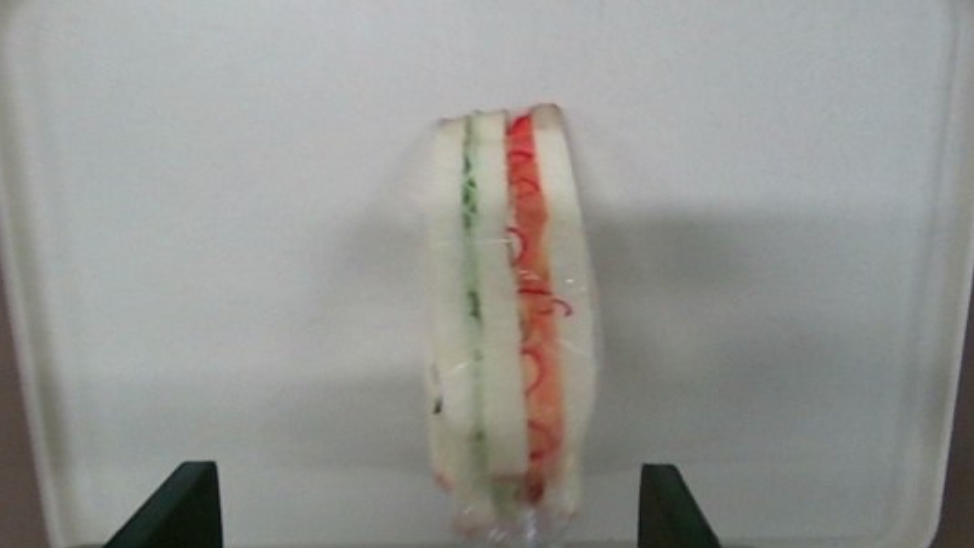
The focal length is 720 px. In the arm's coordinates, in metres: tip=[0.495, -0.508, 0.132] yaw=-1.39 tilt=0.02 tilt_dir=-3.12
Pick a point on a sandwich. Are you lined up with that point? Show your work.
Sandwich: at (508, 346)
Spot straight below the gripper: (446, 395)
Offset right in the picture ≈ 0.018 m
Offset up in the picture ≈ 0.011 m
Picture right, in the arm's axes = (cos(yaw), sin(yaw)) = (cos(-1.39), sin(-1.39)) = (0.180, -0.984)
Picture up, in the arm's axes = (-sin(yaw), cos(yaw)) = (0.984, 0.180)
Move = offset right * picture right + offset up * picture up = 0.018 * (0.180, -0.984) + 0.011 * (0.984, 0.180) = (0.014, -0.016) m
New position = tip + move = (0.495, -0.508) + (0.014, -0.016) = (0.509, -0.524) m
Distance to move = sqrt(0.014^2 + (-0.016)^2) = 0.021 m
Lined up (within 0.02 m)? 0.021 >= 0.02, so no
